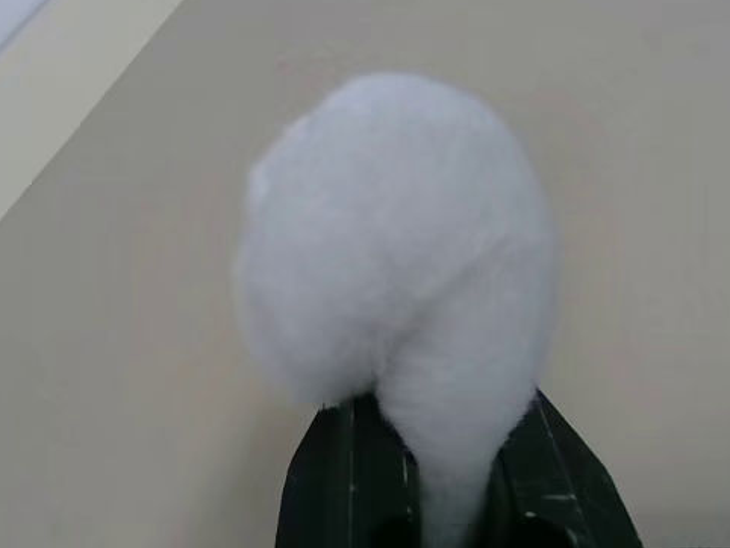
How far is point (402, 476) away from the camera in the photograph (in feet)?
0.195

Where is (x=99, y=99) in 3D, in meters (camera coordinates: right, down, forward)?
(-0.150, -0.099, 0.343)

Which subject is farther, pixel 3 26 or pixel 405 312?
pixel 3 26

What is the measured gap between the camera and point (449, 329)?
62mm

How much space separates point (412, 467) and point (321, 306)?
0.019 metres

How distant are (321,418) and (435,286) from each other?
0.020 metres

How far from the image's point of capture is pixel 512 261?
6.2cm

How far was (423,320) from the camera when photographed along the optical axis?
0.062 meters

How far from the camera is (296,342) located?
6.4cm

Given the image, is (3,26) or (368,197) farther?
(3,26)

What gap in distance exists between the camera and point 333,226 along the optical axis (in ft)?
0.203

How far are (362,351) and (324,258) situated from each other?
0.011m

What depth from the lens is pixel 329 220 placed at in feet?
0.204

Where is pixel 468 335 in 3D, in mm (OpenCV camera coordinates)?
(11, 6, 62)

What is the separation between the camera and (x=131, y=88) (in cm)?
33.4

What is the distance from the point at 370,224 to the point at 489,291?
14 millimetres

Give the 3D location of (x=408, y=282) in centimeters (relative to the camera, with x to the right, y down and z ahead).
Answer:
(0.4, 0.1, 6.1)

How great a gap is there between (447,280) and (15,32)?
0.564m

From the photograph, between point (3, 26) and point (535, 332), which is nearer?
point (535, 332)

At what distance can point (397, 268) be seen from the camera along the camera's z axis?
0.061m

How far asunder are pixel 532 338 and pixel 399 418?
17 mm
